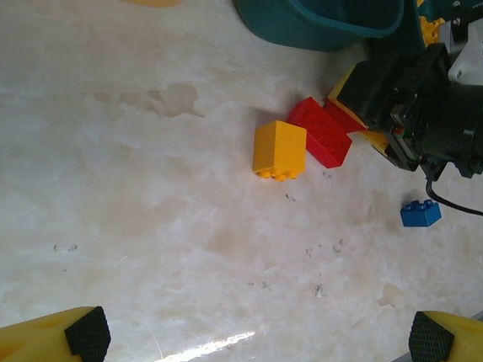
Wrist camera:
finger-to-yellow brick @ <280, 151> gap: 18.8 cm
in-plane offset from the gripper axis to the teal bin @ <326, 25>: Right by 5.1 cm, up by 8.5 cm
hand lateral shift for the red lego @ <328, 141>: Right by 6.4 cm
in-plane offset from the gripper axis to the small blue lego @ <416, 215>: Right by 18.2 cm, down by 10.6 cm
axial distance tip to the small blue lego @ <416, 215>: 26.9 cm
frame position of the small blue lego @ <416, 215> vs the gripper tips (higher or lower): Higher
